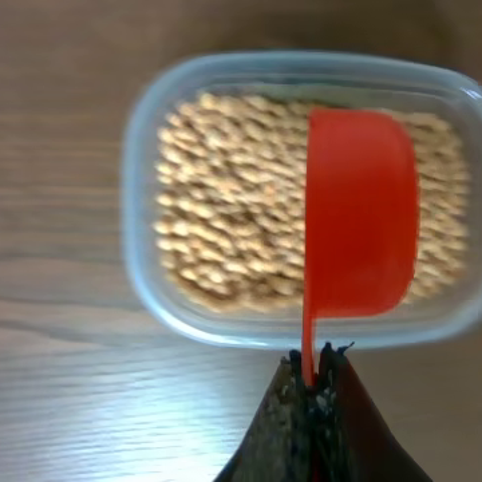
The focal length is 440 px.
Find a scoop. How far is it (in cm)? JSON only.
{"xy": [362, 222], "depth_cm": 10.6}
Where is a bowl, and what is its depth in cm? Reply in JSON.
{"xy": [352, 81], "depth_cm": 18.0}
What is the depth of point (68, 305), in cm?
23.5
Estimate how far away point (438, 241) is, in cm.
20.7
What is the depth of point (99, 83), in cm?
22.7
